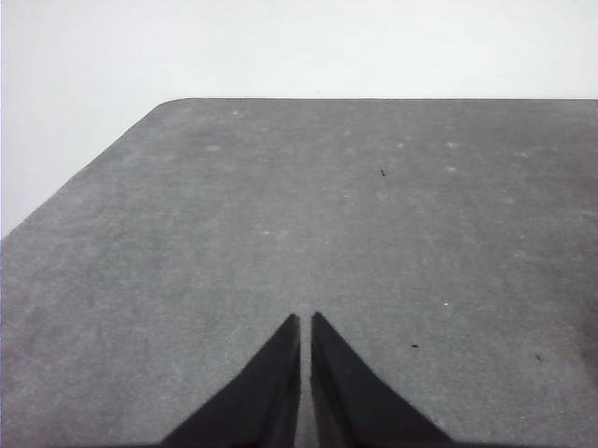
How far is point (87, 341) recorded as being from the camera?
27.2 centimetres

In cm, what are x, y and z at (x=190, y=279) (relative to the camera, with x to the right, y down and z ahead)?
(-8.8, 4.2, 32.3)

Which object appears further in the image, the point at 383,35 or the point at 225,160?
the point at 383,35

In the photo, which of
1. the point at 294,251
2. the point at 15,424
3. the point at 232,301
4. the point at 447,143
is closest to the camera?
the point at 15,424

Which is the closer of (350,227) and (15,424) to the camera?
(15,424)

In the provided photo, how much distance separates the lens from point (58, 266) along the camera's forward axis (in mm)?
339

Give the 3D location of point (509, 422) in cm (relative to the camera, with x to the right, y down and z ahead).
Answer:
(10.6, 10.3, 22.1)

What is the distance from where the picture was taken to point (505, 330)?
27.5 centimetres

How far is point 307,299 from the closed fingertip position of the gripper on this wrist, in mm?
180

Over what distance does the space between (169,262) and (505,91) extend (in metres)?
0.61

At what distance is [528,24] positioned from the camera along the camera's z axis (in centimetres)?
63.9

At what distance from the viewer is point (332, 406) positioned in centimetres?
8.5

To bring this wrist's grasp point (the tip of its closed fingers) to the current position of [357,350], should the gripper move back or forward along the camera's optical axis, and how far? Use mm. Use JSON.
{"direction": "forward", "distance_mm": 139}

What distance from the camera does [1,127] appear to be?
74.9 centimetres

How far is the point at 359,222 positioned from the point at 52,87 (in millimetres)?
617

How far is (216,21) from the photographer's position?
65.3cm

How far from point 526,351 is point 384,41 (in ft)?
1.76

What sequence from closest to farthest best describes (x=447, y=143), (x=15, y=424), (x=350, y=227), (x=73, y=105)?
(x=15, y=424)
(x=350, y=227)
(x=447, y=143)
(x=73, y=105)

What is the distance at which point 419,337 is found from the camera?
0.889ft

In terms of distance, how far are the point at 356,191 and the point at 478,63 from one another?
388mm

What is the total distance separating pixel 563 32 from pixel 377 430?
0.76 metres

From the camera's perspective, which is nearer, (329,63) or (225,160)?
(225,160)

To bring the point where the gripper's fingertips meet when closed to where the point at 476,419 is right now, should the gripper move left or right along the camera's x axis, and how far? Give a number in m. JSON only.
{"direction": "right", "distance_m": 0.088}

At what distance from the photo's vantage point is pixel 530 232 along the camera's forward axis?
0.37 meters

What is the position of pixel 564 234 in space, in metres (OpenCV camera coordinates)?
(0.221, 0.009, 0.365)

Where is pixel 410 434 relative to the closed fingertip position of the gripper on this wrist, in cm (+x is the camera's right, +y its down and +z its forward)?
(1.6, 0.4, -5.5)

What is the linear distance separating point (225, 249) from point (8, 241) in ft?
0.63
